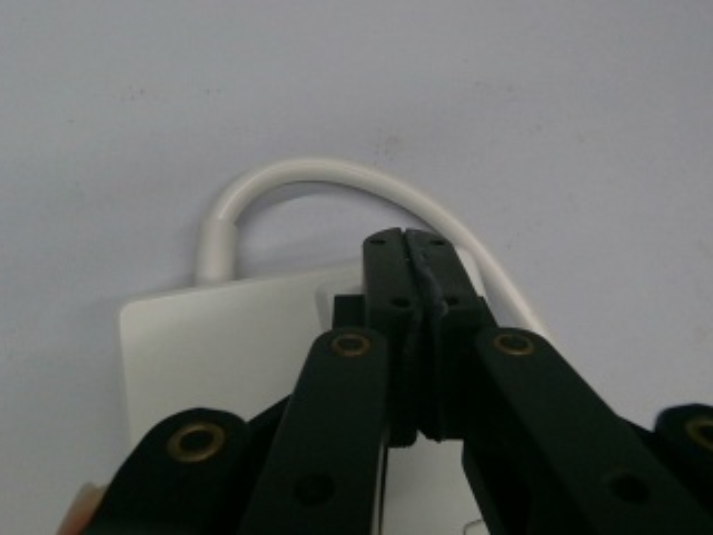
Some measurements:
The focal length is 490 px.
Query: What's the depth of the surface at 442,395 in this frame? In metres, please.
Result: 0.079
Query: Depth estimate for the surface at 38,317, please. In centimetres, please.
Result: 12.1
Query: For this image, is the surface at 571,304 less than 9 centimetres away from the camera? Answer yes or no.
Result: No.
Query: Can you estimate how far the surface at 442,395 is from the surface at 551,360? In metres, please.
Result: 0.019
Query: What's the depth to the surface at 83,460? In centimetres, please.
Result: 11.4
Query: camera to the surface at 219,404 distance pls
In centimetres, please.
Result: 10.0
